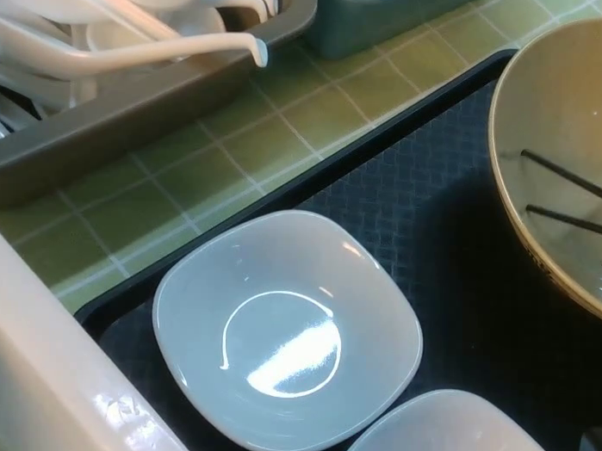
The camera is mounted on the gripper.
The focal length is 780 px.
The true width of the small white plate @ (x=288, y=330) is 12 centimeters.
